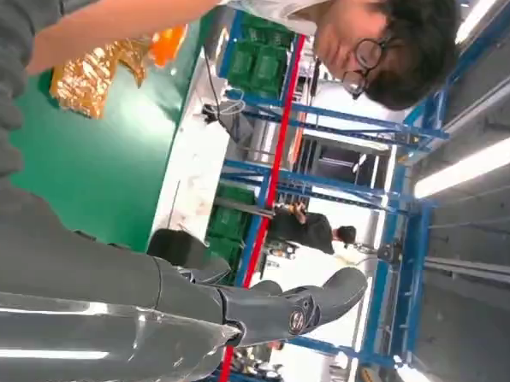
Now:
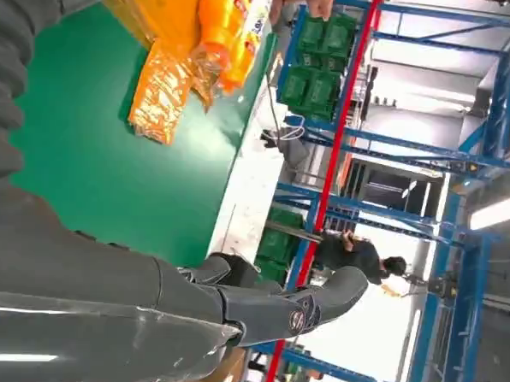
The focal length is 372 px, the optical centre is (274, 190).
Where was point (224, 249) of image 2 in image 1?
[170, 225]
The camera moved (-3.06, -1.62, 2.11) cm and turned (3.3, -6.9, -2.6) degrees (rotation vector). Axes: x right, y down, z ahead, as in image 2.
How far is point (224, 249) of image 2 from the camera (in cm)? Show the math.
Match in image 1: (170, 225)
Lens distortion: small
Corrected for the turn = (170, 225) rotated by (-3.3, 6.9, 2.6) degrees = (215, 242)
Shift in x = 215 − 224 = -9 px, too small to triangulate
Depth by eye ≈ 105.5 cm
